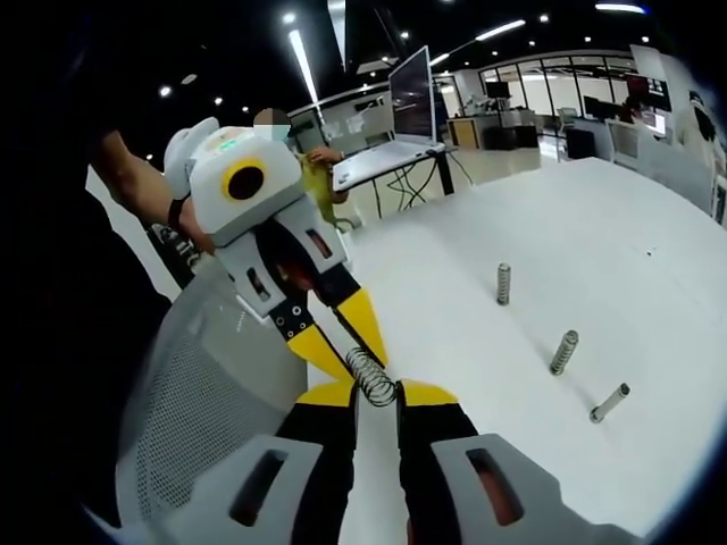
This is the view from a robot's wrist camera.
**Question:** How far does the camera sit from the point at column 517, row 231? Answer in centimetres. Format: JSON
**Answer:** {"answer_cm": 38.6}

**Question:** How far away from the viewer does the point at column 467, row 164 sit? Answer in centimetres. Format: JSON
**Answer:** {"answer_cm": 336.5}

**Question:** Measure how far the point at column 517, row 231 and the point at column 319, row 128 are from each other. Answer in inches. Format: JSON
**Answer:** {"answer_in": 236.6}

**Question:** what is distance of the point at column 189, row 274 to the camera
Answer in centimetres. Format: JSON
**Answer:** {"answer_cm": 203.8}

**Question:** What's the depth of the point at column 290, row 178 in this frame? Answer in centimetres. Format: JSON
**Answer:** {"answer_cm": 13.9}

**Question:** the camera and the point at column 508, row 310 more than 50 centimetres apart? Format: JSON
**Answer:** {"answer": false}

